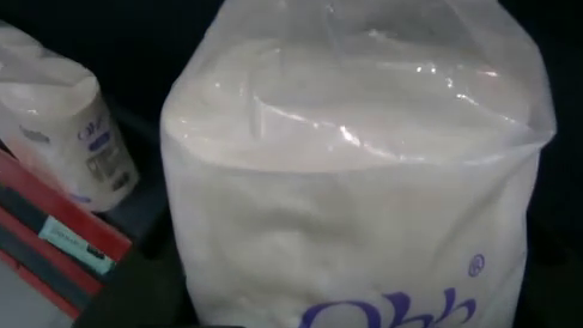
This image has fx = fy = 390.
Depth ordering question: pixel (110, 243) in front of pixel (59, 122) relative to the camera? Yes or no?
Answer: No
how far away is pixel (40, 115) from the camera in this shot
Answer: Around 34.6 centimeters
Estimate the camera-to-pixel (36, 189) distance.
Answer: Around 48.9 centimeters
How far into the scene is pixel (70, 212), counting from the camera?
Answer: Around 47.1 centimeters
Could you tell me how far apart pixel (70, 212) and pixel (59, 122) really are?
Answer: Around 16.5 centimeters
